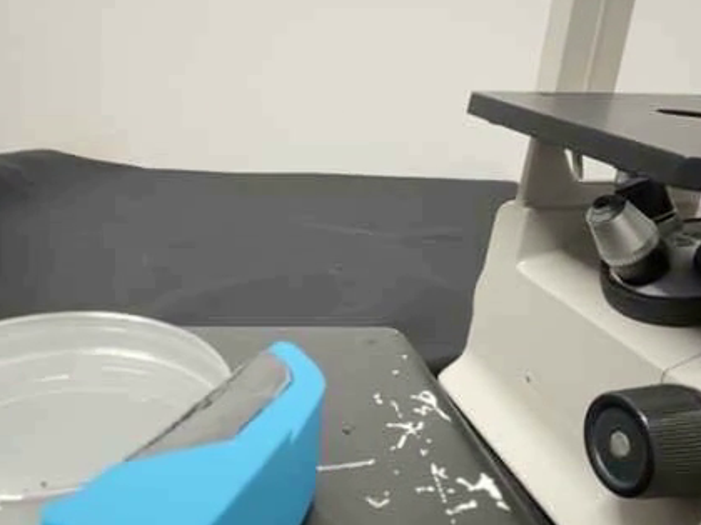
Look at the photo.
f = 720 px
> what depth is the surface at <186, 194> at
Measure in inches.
35.7 in.
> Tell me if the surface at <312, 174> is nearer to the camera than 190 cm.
Yep.
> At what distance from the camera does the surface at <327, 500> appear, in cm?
17.0 cm.
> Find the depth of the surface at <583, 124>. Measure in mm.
319 mm.
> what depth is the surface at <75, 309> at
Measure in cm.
56.3 cm.
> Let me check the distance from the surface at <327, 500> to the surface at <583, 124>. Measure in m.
0.213 m.
